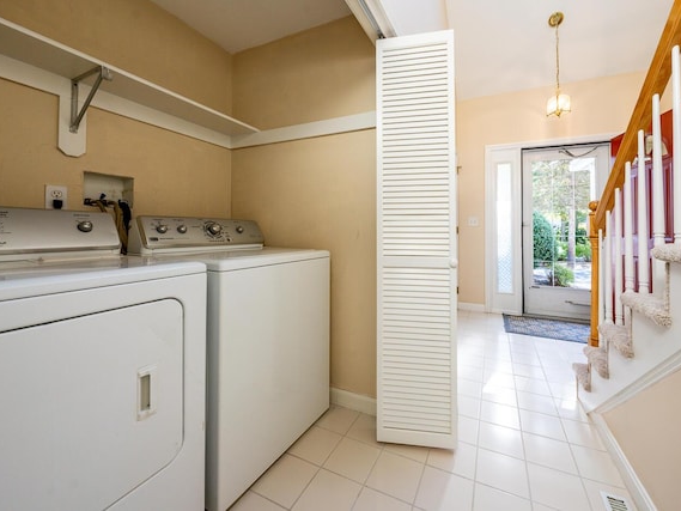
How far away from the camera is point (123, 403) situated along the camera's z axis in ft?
2.62

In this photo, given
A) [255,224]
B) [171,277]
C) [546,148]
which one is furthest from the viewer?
[546,148]

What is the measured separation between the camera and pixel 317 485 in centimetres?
128

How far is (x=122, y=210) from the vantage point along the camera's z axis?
1.51 m

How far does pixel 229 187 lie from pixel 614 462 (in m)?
2.58

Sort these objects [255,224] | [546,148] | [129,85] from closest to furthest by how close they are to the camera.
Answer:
1. [129,85]
2. [255,224]
3. [546,148]

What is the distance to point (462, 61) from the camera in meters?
3.63

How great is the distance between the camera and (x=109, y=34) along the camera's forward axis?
1.49 meters

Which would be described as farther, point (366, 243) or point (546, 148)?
point (546, 148)

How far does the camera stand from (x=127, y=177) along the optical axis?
1.57 meters

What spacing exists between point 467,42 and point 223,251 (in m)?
3.59

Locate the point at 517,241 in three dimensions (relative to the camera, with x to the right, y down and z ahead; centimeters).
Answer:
(224, -18, 401)

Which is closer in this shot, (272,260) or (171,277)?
(171,277)

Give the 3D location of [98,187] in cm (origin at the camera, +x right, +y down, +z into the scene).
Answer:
(-120, -34, 148)

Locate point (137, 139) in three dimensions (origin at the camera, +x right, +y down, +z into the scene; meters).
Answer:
(-1.08, -0.61, 1.59)

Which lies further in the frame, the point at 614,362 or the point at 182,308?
the point at 614,362

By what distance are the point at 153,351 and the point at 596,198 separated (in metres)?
4.58

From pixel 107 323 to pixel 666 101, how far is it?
462 cm

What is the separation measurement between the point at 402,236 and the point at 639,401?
1.15 meters

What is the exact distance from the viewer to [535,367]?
96.7 inches

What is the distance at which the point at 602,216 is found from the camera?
201cm

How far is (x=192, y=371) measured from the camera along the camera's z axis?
39.0 inches

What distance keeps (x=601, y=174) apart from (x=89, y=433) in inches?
190
